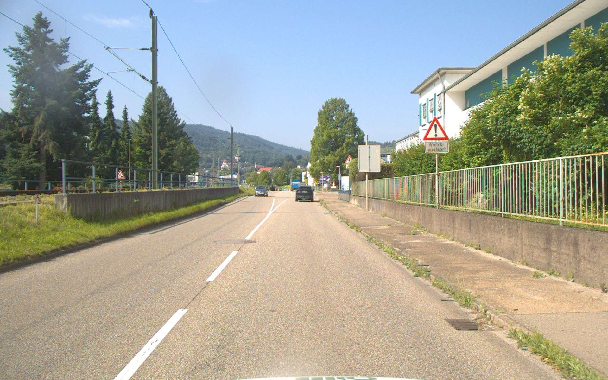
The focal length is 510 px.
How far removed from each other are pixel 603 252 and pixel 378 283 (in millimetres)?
3312

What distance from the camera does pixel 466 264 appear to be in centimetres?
985

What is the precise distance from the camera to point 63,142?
2073 inches

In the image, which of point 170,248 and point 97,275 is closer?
point 97,275

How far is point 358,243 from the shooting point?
14337 mm

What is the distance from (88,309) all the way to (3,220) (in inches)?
264

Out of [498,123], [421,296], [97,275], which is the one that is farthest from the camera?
[498,123]

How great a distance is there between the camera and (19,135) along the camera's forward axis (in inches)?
2086

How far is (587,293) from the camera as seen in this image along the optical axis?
702 centimetres

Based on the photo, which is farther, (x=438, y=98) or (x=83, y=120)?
(x=83, y=120)

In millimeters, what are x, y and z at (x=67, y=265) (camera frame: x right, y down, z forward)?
(-4743, 1473, 10061)

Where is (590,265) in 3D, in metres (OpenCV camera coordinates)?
(4.13, 1.09, 7.50)

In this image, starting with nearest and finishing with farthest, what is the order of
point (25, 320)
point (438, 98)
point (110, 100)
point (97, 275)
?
1. point (25, 320)
2. point (97, 275)
3. point (438, 98)
4. point (110, 100)

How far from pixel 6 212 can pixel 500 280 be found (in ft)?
36.8

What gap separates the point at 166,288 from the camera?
7.84m

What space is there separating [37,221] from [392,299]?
32.8ft

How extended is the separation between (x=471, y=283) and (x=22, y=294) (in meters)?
6.64

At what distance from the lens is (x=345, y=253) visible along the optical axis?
1229 centimetres

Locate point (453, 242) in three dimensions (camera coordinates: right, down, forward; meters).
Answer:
(3.88, 1.41, 13.70)

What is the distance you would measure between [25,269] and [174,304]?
177 inches

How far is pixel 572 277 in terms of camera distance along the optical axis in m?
7.94

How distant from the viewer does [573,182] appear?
987 cm

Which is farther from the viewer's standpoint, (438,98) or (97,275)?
(438,98)
